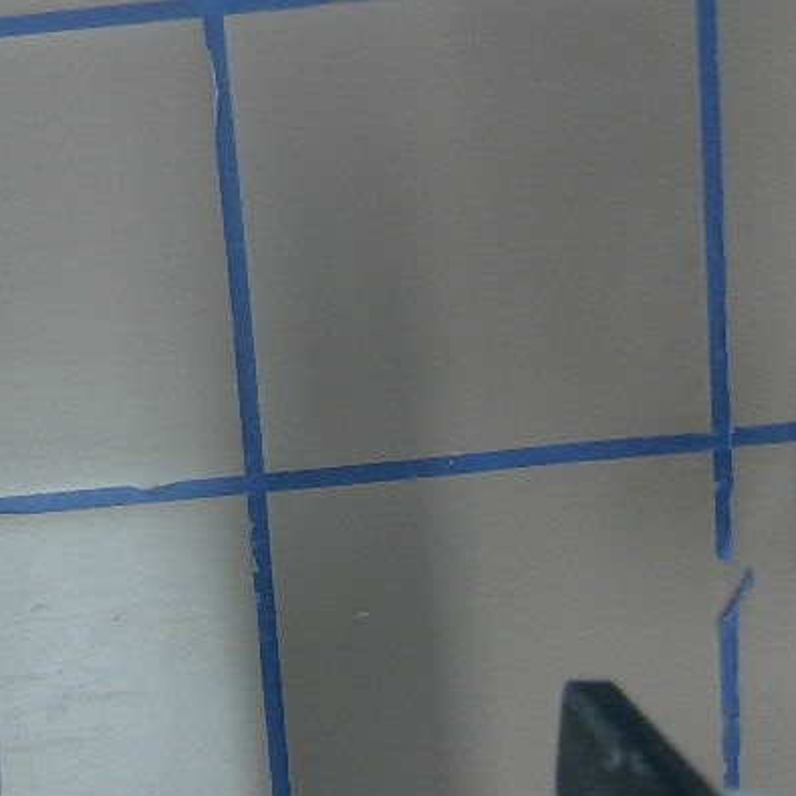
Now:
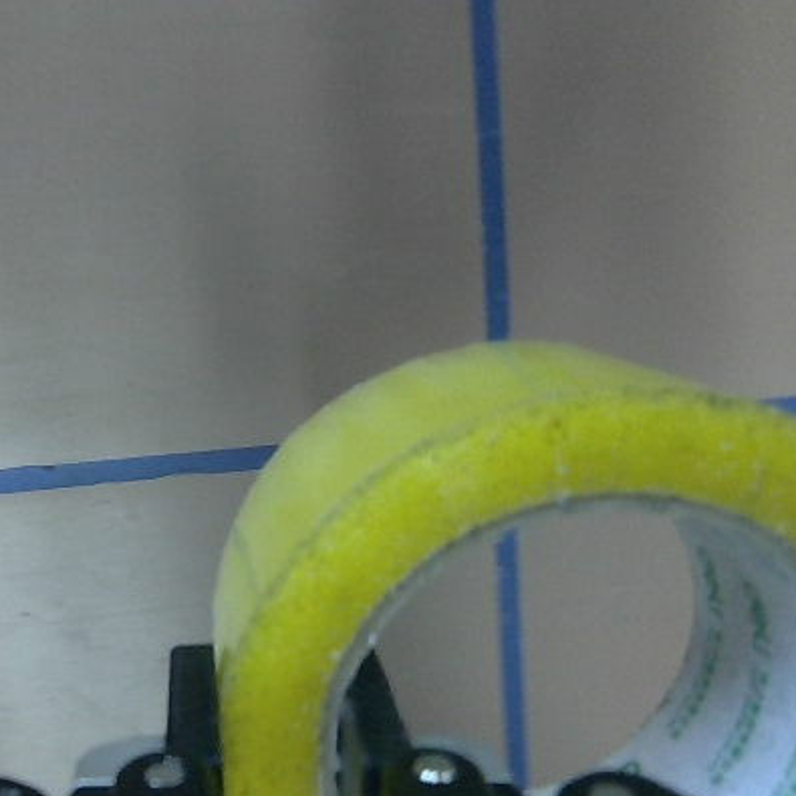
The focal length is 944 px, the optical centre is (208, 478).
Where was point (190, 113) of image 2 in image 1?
out of view
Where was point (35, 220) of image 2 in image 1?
out of view
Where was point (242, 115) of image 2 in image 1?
[39, 240]
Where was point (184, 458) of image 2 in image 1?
out of view
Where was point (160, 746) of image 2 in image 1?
on the gripper
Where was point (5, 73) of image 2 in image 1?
out of view
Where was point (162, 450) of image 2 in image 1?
out of view
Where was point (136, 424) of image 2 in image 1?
out of view
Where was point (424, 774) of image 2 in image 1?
on the gripper
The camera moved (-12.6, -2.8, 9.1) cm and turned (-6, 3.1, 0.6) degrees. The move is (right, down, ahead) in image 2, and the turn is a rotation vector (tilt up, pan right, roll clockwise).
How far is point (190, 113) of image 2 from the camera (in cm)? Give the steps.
In image 1: out of view, so can't triangulate
Depth by eye ≈ 36.4 cm
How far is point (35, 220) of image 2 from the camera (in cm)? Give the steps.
In image 1: out of view, so can't triangulate
Depth by eye ≈ 36.9 cm
